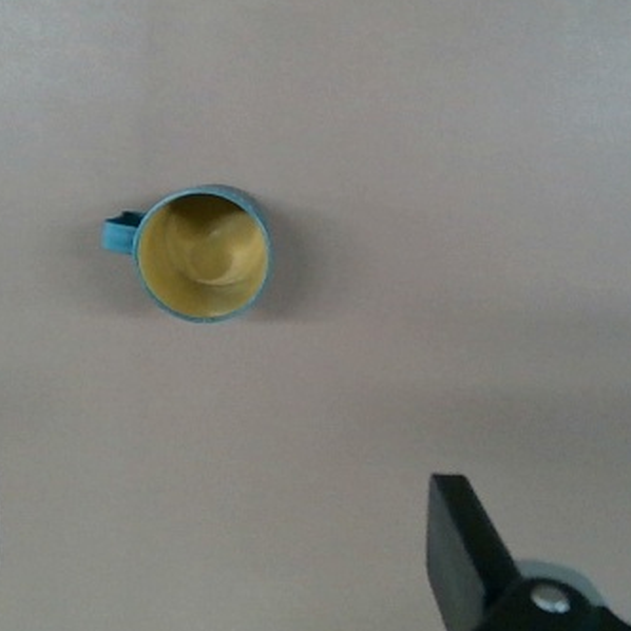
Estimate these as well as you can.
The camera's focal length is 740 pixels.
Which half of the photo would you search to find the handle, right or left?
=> left
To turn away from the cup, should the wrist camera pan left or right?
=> right
